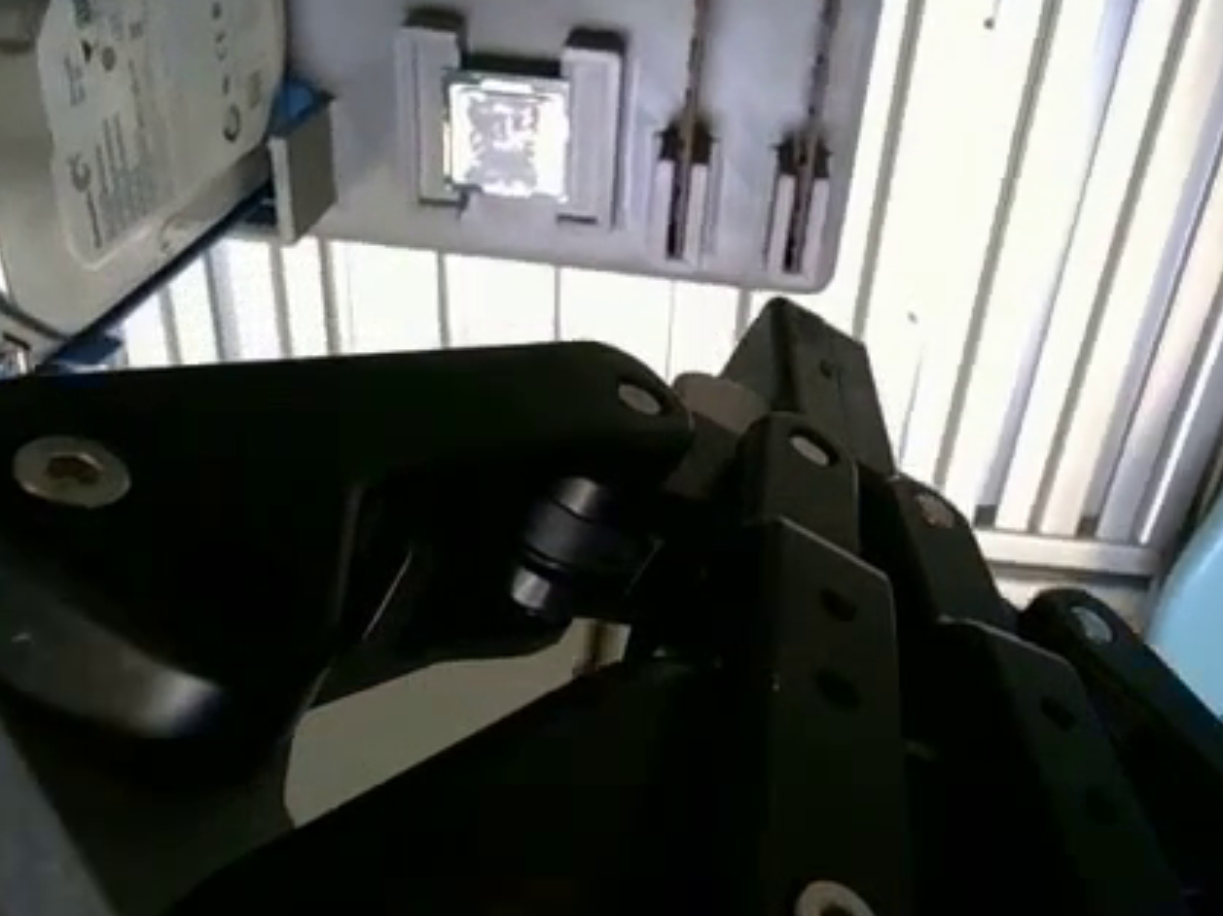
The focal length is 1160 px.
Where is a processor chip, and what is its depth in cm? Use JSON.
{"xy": [509, 121], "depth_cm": 34.0}
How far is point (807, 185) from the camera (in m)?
0.345
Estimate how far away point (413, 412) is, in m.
0.093
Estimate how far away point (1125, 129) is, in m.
0.357
